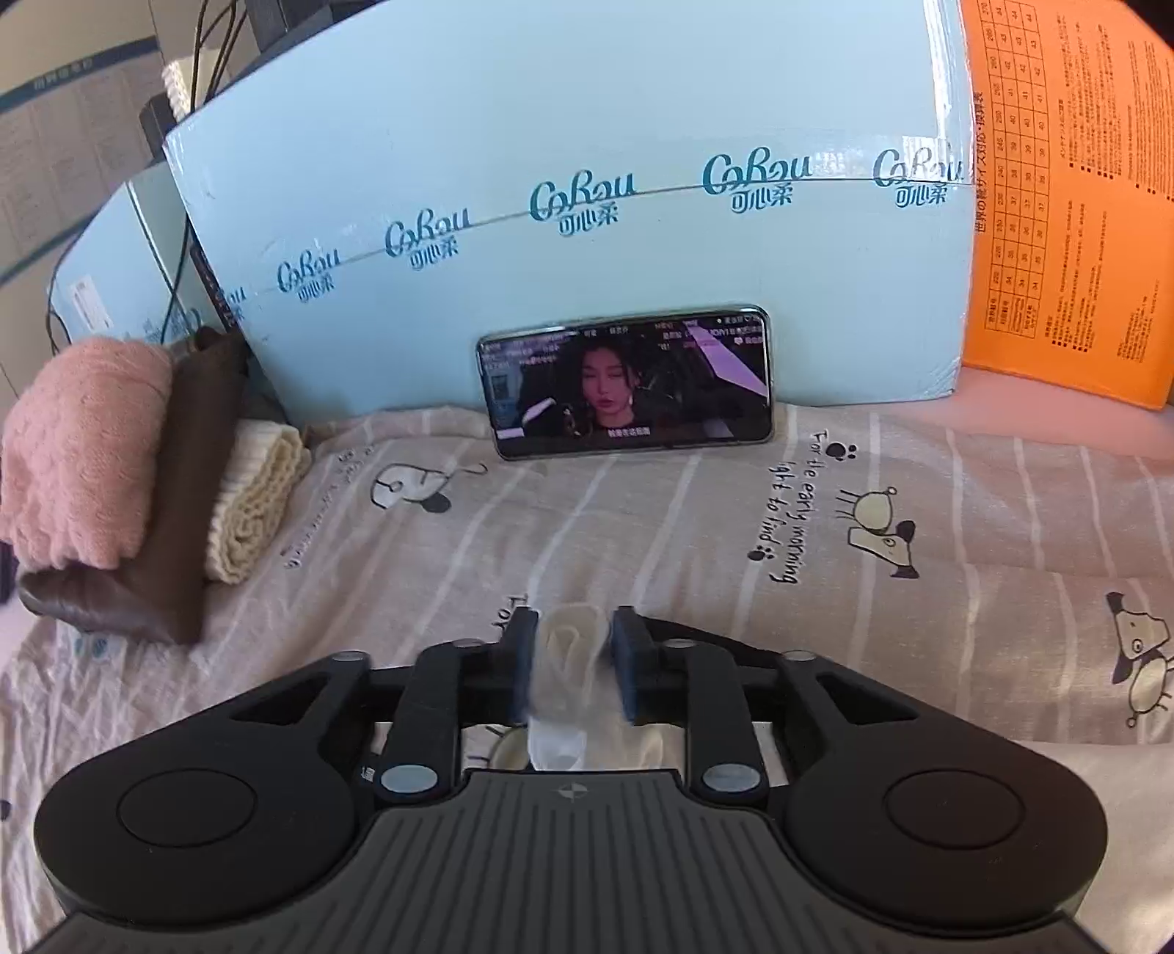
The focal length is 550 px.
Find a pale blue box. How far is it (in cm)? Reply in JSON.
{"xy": [434, 177], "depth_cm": 24.2}
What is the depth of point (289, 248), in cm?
27.9
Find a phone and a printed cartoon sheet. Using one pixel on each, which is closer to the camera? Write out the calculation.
Phone: pixel (682, 379), depth ≈ 28.0 cm
Printed cartoon sheet: pixel (996, 577), depth ≈ 16.5 cm
Comparison: 16.5 < 28.0
Closer to the camera: printed cartoon sheet
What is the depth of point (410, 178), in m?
0.244
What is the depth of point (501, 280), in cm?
27.7
